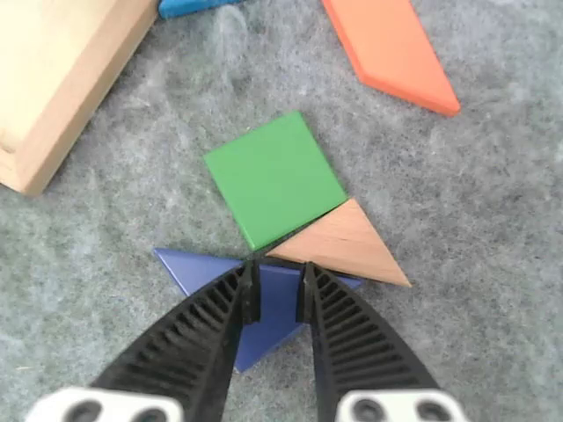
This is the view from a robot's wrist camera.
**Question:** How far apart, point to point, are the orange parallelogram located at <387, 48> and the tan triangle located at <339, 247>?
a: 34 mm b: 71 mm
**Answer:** b

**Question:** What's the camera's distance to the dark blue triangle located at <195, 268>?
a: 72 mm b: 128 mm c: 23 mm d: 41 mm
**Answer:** b

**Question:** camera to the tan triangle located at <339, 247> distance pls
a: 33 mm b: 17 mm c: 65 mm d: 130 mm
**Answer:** d

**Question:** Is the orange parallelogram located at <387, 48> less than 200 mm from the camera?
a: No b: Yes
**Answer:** b

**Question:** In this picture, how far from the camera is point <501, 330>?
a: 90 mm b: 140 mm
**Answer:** b

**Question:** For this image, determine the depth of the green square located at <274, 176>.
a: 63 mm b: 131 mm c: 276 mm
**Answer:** b

